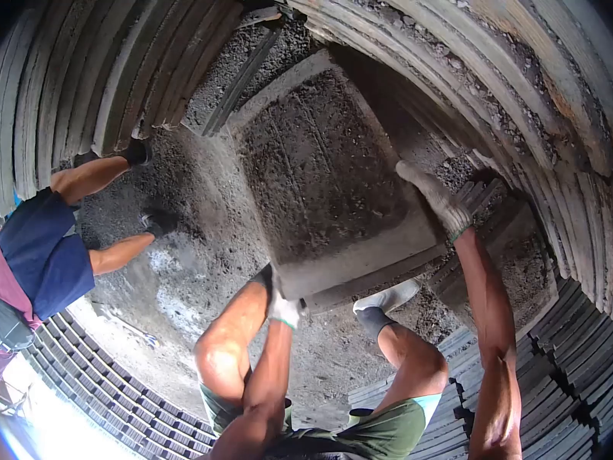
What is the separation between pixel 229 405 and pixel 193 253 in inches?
33.13

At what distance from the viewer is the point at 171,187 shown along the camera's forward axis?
91.2cm

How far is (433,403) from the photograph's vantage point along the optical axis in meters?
0.284

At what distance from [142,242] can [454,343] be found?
51.95 inches

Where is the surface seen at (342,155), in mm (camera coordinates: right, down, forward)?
(61, -127, 387)

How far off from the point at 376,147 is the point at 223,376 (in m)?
0.458

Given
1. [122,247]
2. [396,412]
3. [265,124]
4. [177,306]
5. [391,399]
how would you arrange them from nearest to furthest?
1. [396,412]
2. [391,399]
3. [265,124]
4. [122,247]
5. [177,306]

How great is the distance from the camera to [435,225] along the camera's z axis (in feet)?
1.111

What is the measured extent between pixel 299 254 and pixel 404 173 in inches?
9.15

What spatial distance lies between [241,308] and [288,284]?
0.107 m

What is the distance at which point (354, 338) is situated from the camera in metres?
0.890

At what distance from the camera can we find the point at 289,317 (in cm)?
46.8

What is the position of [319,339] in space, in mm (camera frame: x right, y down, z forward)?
(54, 479, 951)

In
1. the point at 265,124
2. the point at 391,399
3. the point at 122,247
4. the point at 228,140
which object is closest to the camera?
the point at 391,399

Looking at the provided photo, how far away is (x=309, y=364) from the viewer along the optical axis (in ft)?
3.416

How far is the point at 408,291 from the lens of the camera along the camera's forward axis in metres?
0.662

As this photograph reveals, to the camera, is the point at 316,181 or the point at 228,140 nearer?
the point at 316,181

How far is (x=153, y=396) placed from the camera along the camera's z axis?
2106 millimetres

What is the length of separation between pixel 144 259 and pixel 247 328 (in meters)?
1.068

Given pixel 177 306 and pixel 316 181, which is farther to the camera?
pixel 177 306

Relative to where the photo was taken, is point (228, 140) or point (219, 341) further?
point (228, 140)

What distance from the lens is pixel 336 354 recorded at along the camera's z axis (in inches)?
37.94

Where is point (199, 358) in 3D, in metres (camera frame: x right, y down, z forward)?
(-0.178, 0.212, 0.319)
